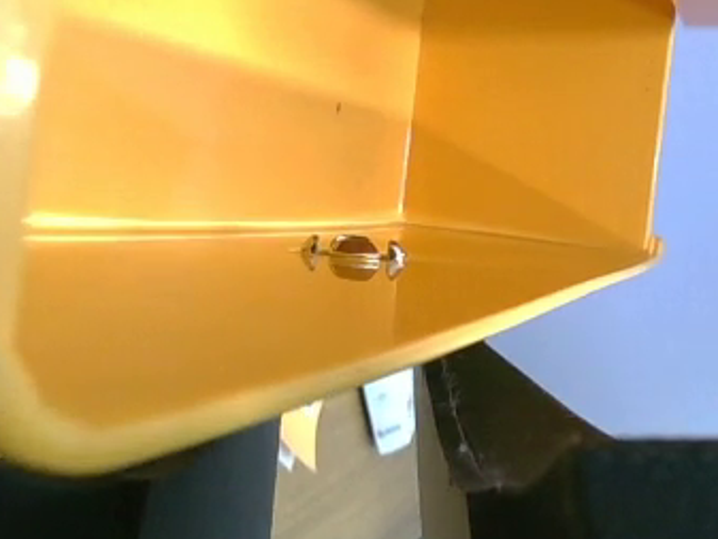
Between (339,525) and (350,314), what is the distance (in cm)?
44.1

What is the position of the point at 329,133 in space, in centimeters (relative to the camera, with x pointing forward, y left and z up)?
(20.3, 0.7, 3.4)

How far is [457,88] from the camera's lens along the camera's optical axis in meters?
0.238

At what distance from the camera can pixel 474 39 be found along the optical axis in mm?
234

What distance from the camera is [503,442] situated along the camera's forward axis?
0.077m

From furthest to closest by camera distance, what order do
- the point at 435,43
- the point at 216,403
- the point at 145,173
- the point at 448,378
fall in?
the point at 435,43
the point at 145,173
the point at 448,378
the point at 216,403

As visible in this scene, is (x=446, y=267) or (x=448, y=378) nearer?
(x=448, y=378)

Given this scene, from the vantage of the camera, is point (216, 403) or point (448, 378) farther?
point (448, 378)

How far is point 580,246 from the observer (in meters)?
0.226

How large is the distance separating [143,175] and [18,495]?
0.356 feet

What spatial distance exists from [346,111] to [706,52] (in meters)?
0.587

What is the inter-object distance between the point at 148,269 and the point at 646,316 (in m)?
0.668

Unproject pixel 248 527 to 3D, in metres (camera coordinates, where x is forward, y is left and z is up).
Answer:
(0.105, 0.013, -0.031)

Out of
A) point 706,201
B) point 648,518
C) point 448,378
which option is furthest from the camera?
point 706,201

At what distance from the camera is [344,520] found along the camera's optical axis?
1.739ft

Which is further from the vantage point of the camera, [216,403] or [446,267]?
[446,267]

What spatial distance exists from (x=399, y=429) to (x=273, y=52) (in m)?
0.395

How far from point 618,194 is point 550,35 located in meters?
0.048

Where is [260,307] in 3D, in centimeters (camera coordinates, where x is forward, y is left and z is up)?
(10.6, 1.2, -0.5)

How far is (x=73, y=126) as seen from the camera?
0.428 ft

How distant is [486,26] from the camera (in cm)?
23.2

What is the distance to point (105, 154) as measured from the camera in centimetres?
13.8

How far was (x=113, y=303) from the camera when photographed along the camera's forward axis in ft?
0.309
